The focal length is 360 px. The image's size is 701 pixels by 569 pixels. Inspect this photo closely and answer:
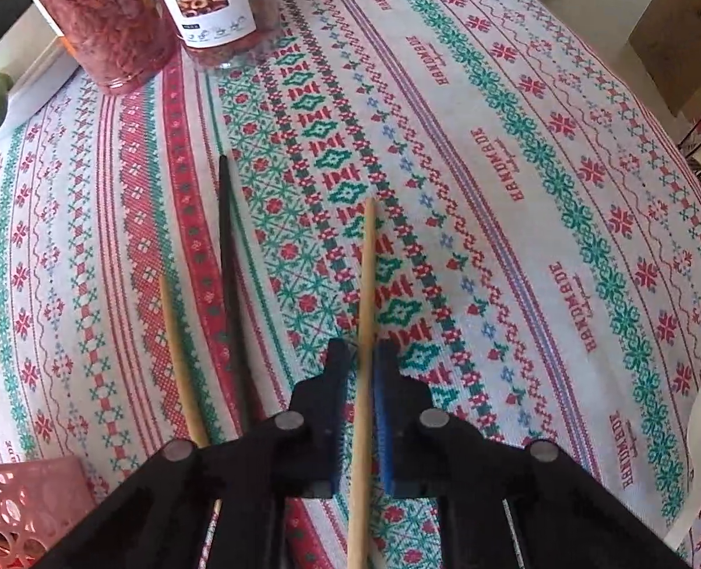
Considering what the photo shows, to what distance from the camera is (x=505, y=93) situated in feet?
0.499

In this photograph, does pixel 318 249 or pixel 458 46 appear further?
pixel 458 46

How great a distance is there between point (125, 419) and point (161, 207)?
0.097 metres

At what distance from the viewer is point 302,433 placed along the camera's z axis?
79 millimetres

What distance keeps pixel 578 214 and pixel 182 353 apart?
18.1 centimetres

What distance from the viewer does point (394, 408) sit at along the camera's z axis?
0.089 metres

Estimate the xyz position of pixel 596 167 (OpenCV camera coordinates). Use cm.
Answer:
(12.2, -5.6, 14.1)

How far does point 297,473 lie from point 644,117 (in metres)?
0.247

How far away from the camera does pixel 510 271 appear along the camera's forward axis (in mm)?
133

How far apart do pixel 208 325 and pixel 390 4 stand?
8.21 inches

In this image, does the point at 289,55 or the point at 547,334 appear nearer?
the point at 547,334

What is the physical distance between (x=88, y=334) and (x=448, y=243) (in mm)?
166

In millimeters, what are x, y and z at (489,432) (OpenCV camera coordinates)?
(51, 56, 120)

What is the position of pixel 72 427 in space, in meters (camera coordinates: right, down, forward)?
(-0.135, 0.073, 0.126)

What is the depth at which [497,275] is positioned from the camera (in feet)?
0.436

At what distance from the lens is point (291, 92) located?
0.518ft

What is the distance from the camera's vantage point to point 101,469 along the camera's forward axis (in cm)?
12.1

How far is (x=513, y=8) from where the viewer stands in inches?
6.61

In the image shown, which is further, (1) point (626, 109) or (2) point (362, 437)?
(1) point (626, 109)

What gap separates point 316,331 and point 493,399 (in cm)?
7.1

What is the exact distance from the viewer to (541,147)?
14.4cm
